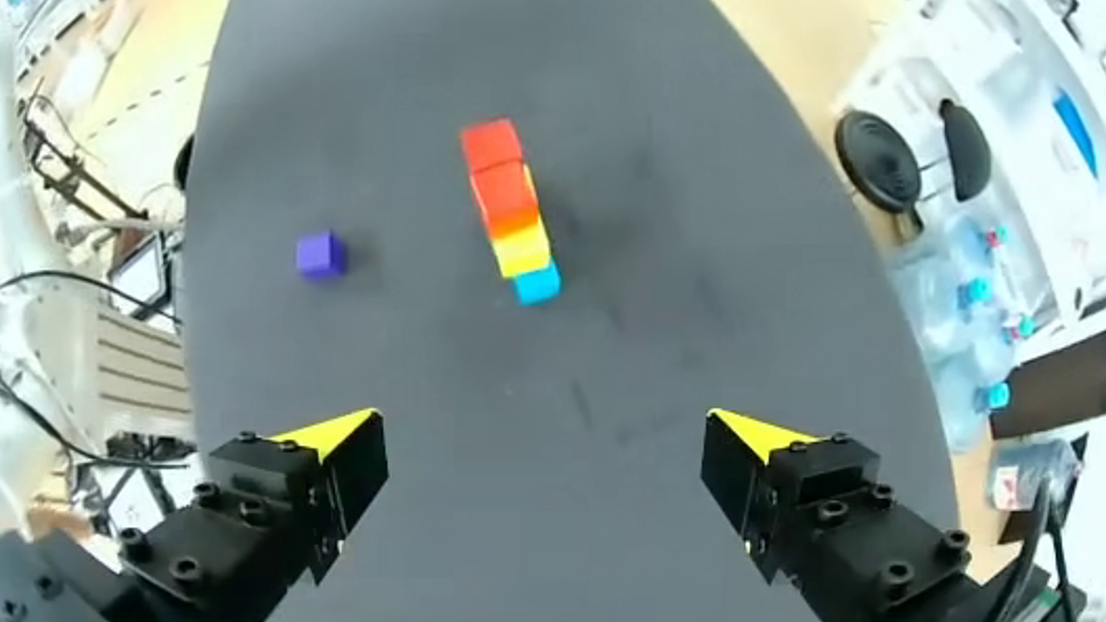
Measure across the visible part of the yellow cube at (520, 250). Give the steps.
Real size ≈ 3.1 cm
Opposite edges: (497, 258), (547, 241)
Size in the image = √((547 - 497)² + (258 - 241)²) = 53 px
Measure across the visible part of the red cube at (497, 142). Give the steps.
Real size ≈ 3.3 cm
Opposite edges: (463, 153), (517, 136)
Size in the image = √((517 - 463)² + (153 - 136)²) = 57 px
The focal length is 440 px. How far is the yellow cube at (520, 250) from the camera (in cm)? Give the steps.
Distance from the camera = focal length × real size / size in the image = 440 × 3.1 / 53 = 25.7 cm
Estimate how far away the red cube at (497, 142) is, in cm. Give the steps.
Distance from the camera = focal length × real size / size in the image = 440 × 3.3 / 57 = 25.5 cm
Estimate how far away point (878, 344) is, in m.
0.342
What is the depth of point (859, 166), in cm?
90.4
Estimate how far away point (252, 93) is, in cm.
40.4
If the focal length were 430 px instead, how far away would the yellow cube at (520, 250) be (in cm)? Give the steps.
Distance from the camera = focal length × real size / size in the image = 430 × 3.1 / 53 = 25.2 cm
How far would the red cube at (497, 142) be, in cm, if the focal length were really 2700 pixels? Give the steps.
Distance from the camera = focal length × real size / size in the image = 2700 × 3.3 / 57 = 156.3 cm
